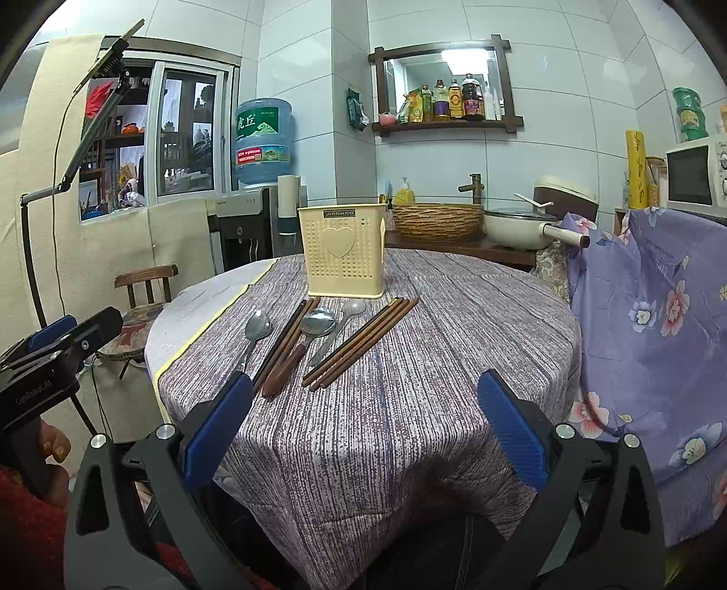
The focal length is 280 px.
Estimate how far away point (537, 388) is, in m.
0.213
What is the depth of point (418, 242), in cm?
99.8
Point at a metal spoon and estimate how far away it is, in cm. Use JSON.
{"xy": [258, 326], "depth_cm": 34.0}
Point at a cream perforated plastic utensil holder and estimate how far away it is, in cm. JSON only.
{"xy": [341, 236], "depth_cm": 43.9}
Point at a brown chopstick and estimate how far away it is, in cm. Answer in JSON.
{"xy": [402, 310], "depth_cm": 40.3}
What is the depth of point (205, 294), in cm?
50.9
